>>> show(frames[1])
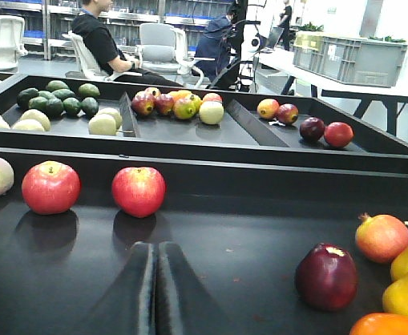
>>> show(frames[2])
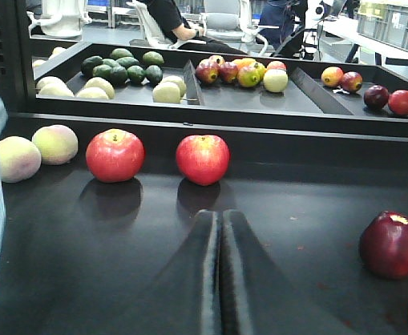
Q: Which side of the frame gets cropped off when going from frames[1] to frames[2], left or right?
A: right
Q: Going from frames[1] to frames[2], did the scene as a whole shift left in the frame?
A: no
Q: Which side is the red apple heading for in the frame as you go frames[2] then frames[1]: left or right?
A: left
